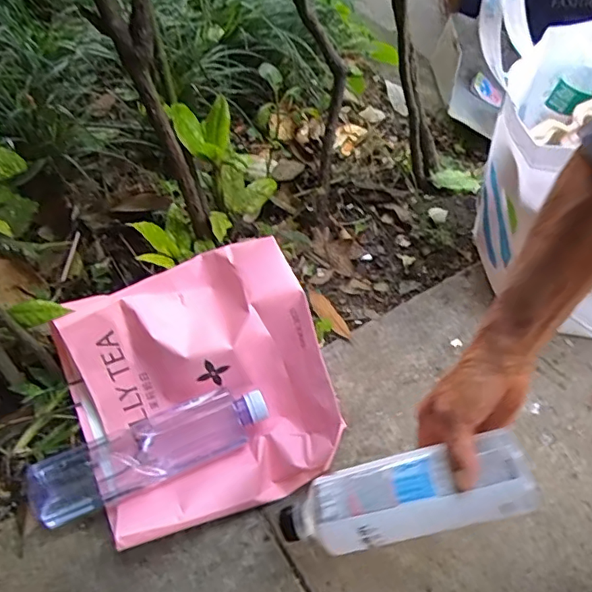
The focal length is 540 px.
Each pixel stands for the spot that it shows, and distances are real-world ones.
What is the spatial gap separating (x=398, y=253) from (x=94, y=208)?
430 millimetres

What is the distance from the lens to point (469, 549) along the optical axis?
531 millimetres

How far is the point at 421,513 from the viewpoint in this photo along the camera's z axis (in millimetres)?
431

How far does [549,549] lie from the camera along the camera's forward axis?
0.54m

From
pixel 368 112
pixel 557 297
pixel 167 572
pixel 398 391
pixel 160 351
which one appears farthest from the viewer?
pixel 368 112

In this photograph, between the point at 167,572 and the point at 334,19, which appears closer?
the point at 167,572

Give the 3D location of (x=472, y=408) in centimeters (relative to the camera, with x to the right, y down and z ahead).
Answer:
(13.7, 8.7, 41.6)

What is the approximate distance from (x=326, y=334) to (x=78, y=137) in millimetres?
456

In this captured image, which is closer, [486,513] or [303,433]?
[486,513]

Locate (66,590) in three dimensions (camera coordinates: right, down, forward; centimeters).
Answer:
(-21.2, 27.2, 49.5)

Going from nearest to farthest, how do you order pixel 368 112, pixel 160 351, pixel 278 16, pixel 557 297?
1. pixel 557 297
2. pixel 160 351
3. pixel 278 16
4. pixel 368 112

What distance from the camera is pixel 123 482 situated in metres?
0.55

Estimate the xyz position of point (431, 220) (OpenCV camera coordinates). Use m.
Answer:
(0.203, -0.113, 0.803)

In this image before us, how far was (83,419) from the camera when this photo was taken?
575 millimetres

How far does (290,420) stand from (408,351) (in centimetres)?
19.0

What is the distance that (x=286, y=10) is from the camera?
83.9 centimetres

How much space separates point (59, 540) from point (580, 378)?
0.61 metres

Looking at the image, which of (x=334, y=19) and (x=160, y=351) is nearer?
(x=160, y=351)

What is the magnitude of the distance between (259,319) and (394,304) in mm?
227

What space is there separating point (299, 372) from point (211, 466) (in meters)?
0.13

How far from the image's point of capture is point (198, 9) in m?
0.92

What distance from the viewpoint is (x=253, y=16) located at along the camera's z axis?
2.643ft

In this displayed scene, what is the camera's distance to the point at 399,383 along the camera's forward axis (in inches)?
25.32
